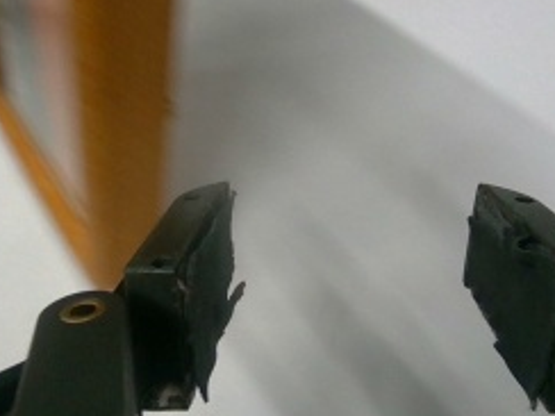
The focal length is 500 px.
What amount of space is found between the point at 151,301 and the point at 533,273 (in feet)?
0.19

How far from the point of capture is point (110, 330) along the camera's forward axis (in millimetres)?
64

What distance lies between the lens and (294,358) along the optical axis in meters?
0.15

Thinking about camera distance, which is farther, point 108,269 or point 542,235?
point 108,269

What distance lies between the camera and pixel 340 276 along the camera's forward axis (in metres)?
0.16

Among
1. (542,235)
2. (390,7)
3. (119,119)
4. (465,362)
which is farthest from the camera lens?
(390,7)

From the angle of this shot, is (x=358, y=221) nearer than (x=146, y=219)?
No

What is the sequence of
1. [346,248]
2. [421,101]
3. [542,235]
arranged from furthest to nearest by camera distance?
[421,101] → [346,248] → [542,235]

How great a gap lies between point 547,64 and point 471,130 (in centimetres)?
4.4

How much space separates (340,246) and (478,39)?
4.29 inches

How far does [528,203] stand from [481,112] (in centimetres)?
10.8

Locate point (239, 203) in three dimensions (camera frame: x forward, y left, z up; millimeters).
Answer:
(183, 14, 2)

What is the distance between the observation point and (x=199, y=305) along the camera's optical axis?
76mm

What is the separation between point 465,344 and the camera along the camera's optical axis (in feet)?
0.48

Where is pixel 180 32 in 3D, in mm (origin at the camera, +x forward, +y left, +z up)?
(234, 45, 83)

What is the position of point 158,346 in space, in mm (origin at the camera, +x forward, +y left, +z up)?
(72, 17, -20)

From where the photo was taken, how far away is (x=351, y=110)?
0.20 metres

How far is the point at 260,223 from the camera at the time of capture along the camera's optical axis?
178 mm

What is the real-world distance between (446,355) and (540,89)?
4.29 inches

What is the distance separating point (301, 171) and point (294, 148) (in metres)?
0.01

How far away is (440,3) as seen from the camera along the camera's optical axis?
21.4 cm

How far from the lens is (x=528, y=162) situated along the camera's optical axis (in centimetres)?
17.0

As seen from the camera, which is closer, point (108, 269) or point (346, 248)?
point (108, 269)
